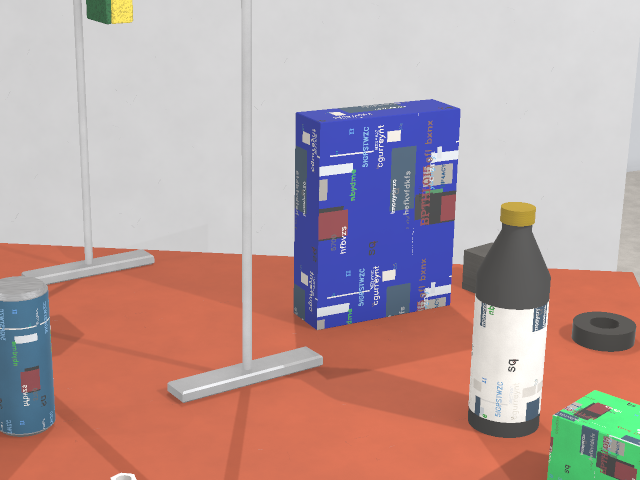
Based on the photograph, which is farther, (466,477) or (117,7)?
(117,7)

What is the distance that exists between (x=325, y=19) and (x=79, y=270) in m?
0.48

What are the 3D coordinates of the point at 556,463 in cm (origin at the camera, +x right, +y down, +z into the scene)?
(19.1, 18.0, 98.1)

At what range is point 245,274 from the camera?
1153mm

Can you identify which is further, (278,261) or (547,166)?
(547,166)

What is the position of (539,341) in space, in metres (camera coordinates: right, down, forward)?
(0.192, 0.089, 1.064)

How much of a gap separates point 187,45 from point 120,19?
34.0 cm

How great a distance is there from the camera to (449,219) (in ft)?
4.44

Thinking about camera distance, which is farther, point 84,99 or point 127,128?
point 127,128

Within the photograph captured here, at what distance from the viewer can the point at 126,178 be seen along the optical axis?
1.73 meters

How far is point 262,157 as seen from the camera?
1.70 meters

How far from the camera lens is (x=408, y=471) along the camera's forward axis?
1023mm

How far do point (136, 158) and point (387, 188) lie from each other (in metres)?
0.54

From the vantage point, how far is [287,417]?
111.4 centimetres

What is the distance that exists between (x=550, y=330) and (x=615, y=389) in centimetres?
15.3

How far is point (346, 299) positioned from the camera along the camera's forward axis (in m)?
1.32

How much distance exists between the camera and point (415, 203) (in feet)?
4.35
